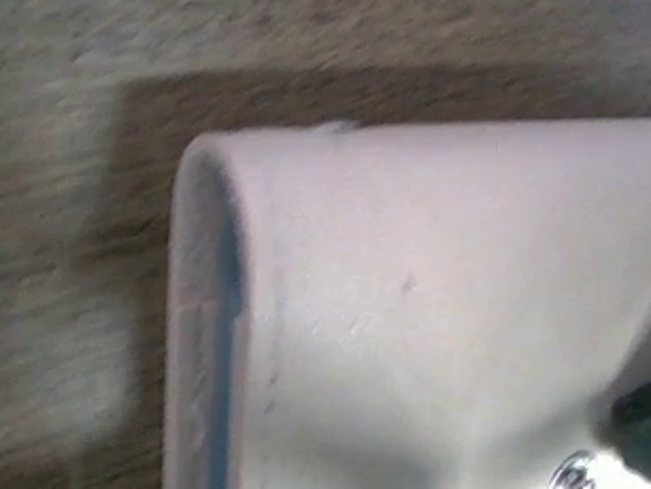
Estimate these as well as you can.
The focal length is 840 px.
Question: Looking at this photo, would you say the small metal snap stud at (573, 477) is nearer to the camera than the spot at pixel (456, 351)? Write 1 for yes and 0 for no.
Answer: 0

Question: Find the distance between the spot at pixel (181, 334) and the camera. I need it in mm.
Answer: 90 mm

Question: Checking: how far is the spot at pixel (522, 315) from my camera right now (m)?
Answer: 0.098 m

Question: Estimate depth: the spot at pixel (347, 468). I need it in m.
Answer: 0.090 m

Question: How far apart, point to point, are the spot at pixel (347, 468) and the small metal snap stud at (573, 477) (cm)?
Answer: 4.0 cm

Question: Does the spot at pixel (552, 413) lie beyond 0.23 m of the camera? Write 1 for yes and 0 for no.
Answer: 0

